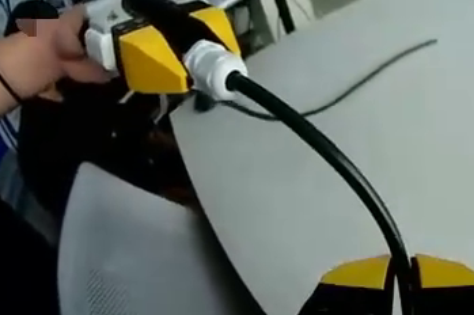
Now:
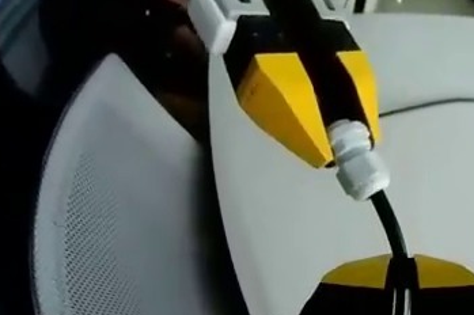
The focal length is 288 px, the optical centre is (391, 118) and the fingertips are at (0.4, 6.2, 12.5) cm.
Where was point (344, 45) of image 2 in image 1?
[196, 8]
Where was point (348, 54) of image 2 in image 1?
[200, 12]
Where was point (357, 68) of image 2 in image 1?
[209, 16]
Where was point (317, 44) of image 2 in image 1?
[172, 16]
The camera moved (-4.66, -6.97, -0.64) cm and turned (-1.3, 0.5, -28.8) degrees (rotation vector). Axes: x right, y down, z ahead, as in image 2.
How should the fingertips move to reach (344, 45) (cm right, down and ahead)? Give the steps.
Same point in image 1: (196, 8)
Lens distortion: too large to triangulate
Estimated depth ≈ 13.8 cm
Right of the camera ≈ -2.4 cm
Down from the camera ≈ -3.6 cm
From the fingertips = (right, down, depth) - fingertips = (-2.4, -3.6, 13.8) - (0.4, 6.2, 12.5) = (-2.8, -9.8, 1.3) cm
Between the fingers? no
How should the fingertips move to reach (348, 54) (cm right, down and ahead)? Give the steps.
Same point in image 1: (200, 12)
Lens distortion: too large to triangulate
Estimated depth ≈ 13.5 cm
Right of the camera = (x - centre x) × depth / focal length = (348 - 391) × 13.5 / 288 = -2.0 cm
Down from the camera = (y - centre y) × depth / focal length = (54 - 118) × 13.5 / 288 = -3.0 cm
From the fingertips = (right, down, depth) - fingertips = (-2.0, -3.0, 13.5) - (0.4, 6.2, 12.5) = (-2.4, -9.2, 1.0) cm
Between the fingers? no
